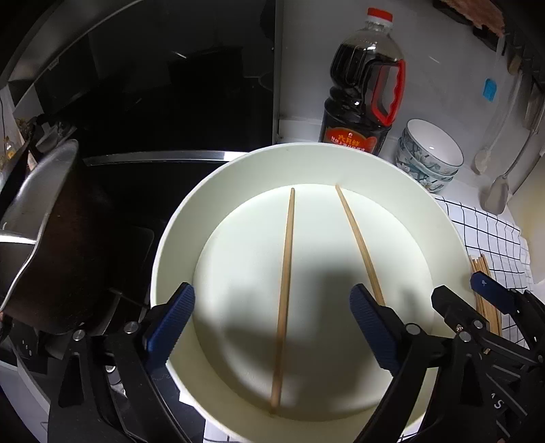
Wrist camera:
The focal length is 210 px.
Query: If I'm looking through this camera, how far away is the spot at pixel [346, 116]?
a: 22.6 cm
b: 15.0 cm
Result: a
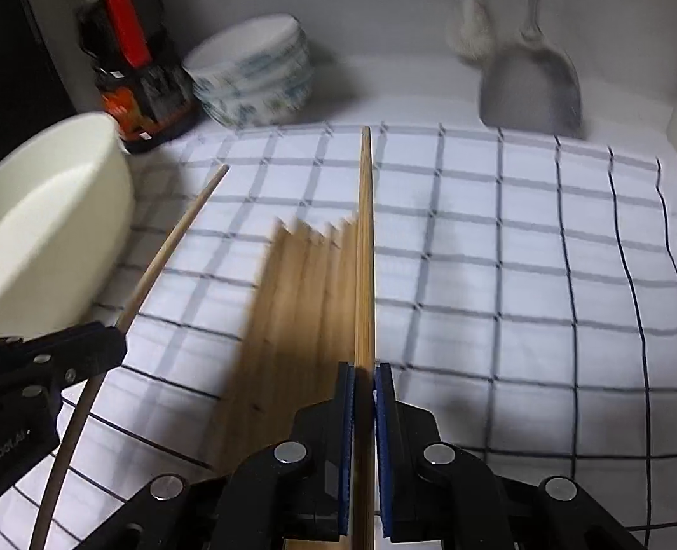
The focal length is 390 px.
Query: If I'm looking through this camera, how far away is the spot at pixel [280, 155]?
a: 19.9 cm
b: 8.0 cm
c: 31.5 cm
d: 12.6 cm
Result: c
